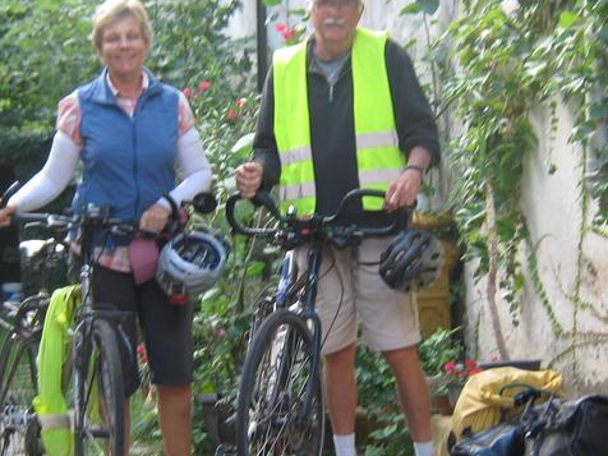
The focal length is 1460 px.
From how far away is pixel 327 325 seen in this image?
218 inches

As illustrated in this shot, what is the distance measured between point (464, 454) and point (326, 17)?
1.73m

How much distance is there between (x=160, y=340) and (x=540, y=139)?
218 centimetres

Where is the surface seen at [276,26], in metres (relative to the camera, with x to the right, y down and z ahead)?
(-0.18, -1.31, 9.60)

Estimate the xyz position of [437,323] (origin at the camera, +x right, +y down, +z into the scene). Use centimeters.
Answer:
(68, 49, 752)

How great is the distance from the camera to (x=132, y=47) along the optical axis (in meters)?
5.34

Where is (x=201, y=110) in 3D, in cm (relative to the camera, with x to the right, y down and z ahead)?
(-68, -78, 977)

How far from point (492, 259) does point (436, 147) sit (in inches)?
70.0

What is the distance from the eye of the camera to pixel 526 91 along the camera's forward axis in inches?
261

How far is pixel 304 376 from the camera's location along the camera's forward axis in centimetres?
532

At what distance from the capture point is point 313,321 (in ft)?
17.6

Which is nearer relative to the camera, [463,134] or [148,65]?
[463,134]

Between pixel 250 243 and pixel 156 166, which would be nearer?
pixel 156 166

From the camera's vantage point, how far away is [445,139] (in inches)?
311

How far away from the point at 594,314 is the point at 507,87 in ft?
3.89

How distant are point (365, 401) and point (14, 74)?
9740 mm

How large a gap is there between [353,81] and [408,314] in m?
0.91

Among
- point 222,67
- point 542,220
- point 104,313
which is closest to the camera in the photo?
point 104,313

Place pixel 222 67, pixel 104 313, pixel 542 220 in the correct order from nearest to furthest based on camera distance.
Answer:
pixel 104 313 → pixel 542 220 → pixel 222 67

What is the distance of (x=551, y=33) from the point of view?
6.39 meters

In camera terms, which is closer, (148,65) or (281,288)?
(281,288)

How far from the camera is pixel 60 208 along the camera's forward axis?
20.1 m

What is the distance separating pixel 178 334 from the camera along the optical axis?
213 inches
